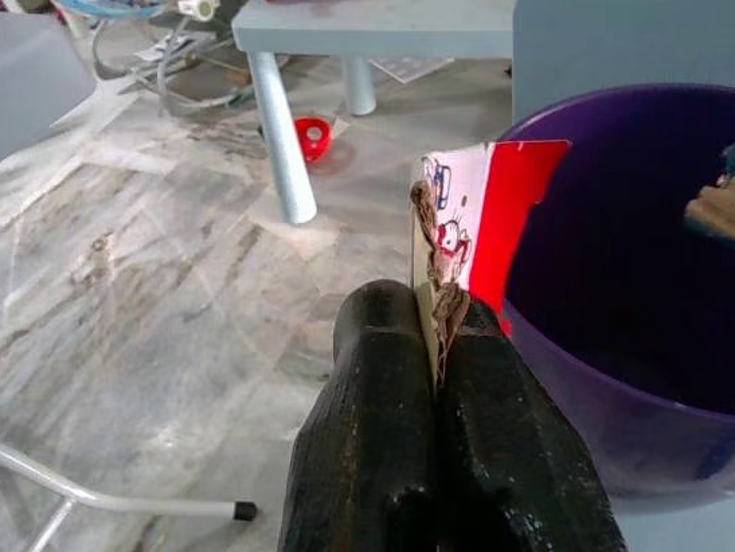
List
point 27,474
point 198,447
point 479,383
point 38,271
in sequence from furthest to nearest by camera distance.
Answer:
point 38,271, point 198,447, point 27,474, point 479,383

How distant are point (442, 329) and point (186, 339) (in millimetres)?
1102

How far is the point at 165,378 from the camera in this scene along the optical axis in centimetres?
105.2

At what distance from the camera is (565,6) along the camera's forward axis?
0.49m

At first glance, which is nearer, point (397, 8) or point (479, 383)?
point (479, 383)

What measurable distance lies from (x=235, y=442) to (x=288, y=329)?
9.31 inches

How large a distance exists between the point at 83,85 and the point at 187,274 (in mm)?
897

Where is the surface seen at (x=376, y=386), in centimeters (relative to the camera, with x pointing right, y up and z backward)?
(0.1, -1.3, -6.4)

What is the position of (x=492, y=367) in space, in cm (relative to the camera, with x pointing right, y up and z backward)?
(1.5, -1.1, -6.7)

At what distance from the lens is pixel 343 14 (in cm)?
90.4

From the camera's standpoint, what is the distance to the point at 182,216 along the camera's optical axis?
133.7 centimetres

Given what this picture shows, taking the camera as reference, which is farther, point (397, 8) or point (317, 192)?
point (317, 192)

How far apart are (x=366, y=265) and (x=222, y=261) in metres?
0.33

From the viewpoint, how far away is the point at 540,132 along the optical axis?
0.41 m

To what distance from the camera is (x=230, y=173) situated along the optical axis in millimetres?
1418

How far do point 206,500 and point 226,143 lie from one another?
0.97 metres

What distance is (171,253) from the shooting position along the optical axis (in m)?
1.26

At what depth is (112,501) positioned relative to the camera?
805 millimetres

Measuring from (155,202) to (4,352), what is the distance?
478 mm

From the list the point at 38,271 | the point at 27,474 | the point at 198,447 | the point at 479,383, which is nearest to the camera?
the point at 479,383

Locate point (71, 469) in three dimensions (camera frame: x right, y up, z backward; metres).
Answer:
(-0.512, -0.336, -0.955)

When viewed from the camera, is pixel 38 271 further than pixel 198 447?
Yes

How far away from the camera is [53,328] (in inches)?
45.77
